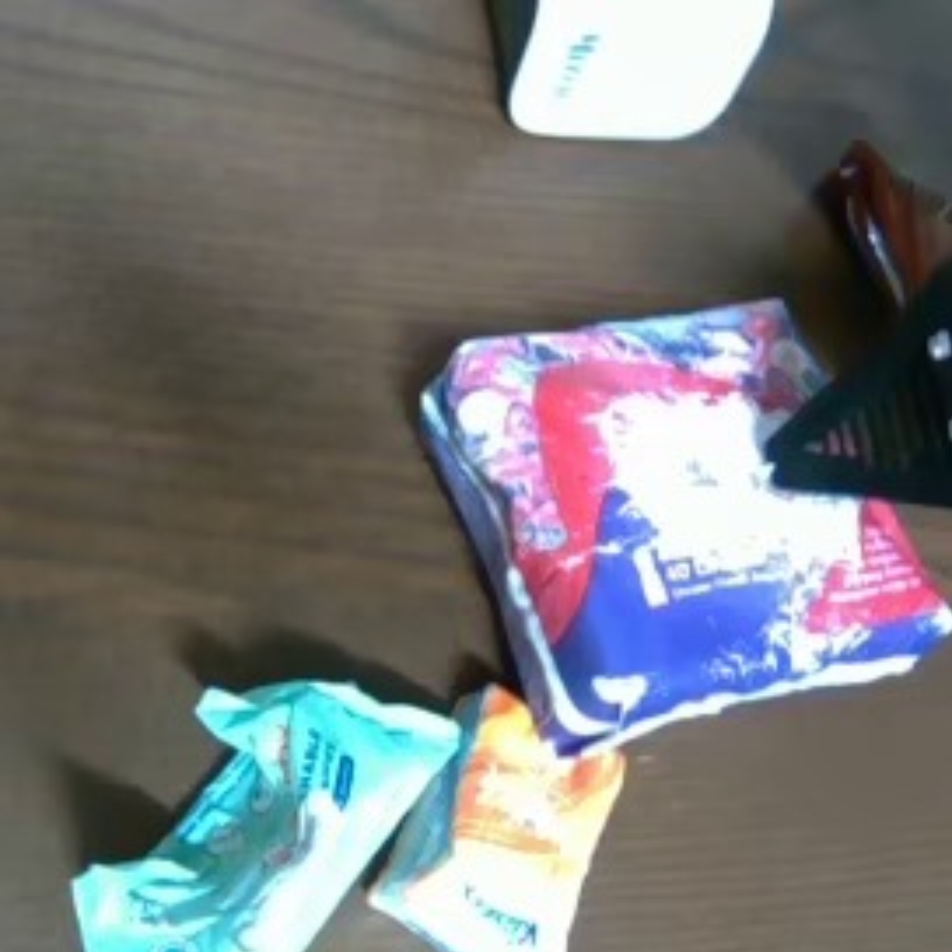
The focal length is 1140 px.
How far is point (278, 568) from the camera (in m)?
0.363
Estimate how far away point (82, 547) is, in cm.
35.1
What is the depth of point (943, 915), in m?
0.380
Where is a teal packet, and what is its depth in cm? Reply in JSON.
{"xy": [201, 915], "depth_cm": 29.5}
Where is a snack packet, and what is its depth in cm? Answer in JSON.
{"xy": [481, 887], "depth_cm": 31.7}
